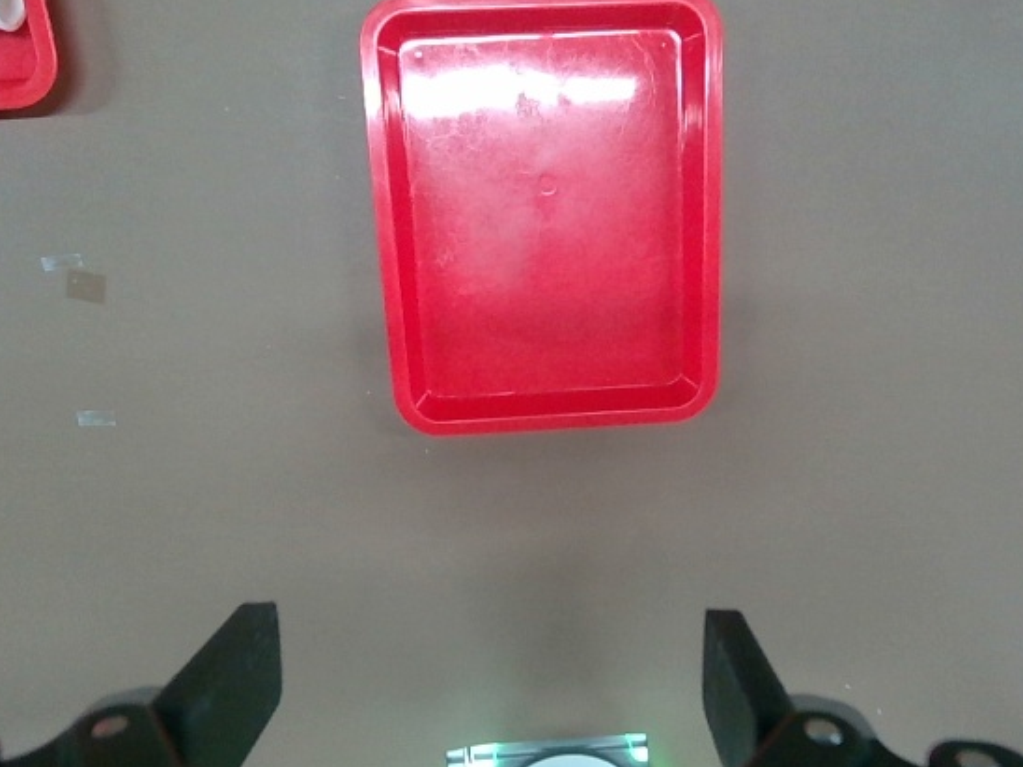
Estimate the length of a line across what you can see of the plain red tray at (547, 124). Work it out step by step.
Physical size ≈ 26.2 cm
Opposite edges: (378, 216), (720, 202)
Size in pixels = √((720 - 378)² + (216 - 202)²) = 342 px
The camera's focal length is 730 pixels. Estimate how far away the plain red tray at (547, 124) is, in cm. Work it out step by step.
Distance = focal length × physical size / size in pixels = 730 × 26.2 / 342 = 55.9 cm
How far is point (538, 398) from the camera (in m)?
0.608
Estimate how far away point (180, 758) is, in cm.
10.9
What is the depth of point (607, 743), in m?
0.704
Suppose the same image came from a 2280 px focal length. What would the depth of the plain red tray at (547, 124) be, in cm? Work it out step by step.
Distance = focal length × physical size / size in pixels = 2280 × 26.2 / 342 = 174.7 cm
